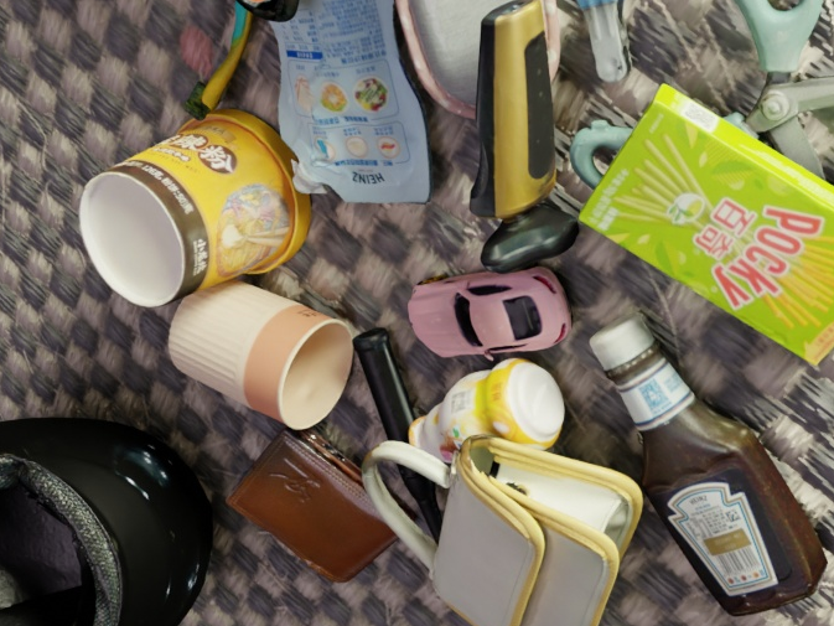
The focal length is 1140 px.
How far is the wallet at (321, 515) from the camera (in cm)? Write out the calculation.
Endpoints: (258, 457), (383, 551)
True span ≈ 12.1 cm
Span in the image = √((383 − 258)² + (551 − 457)²) = 156 px
Depth = focal length × true span ÷ span in the image = 1140 × 12.1 ÷ 156 = 88.4 cm
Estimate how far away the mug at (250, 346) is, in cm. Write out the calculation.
Endpoints: (177, 308), (344, 388)
True span ≈ 13.4 cm
Span in the image = √((344 − 177)² + (388 − 308)²) = 185 px
Depth = focal length × true span ÷ span in the image = 1140 × 13.4 ÷ 185 = 82.6 cm
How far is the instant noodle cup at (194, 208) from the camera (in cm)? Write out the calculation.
Endpoints: (83, 246), (292, 158)
True span ≈ 15.3 cm
Span in the image = √((292 − 83)² + (246 − 158)²) = 227 px
Depth = focal length × true span ÷ span in the image = 1140 × 15.3 ÷ 227 = 76.8 cm
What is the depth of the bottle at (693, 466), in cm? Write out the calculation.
Endpoints: (609, 326), (789, 602)
True span ≈ 19.9 cm
Span in the image = √((789 − 609)² + (602 − 326)²) = 330 px
Depth = focal length × true span ÷ span in the image = 1140 × 19.9 ÷ 330 = 68.7 cm
